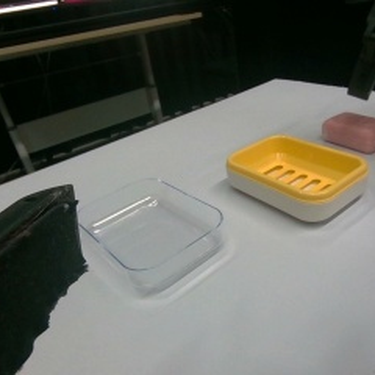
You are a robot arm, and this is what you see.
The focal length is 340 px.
Question: Guess how far the spot at pixel (302,183) is from the lens. (Unit: centimeters) Round it. Answer in a sentence.
Answer: Measured from the camera, the spot at pixel (302,183) is 35cm away.

Question: Please give distance of the spot at pixel (368,355) from the spot at pixel (142,222). (Unit: centimeters) Round it. Answer in a sentence.
Answer: In the real scene, the spot at pixel (368,355) and the spot at pixel (142,222) are separated by 23cm, point to point.

Question: Please report the distance between the lens and the spot at pixel (185,52). (Unit: centimeters) Round it. Answer in a sentence.
Answer: The distance between the camera and the spot at pixel (185,52) comes out to 205cm.

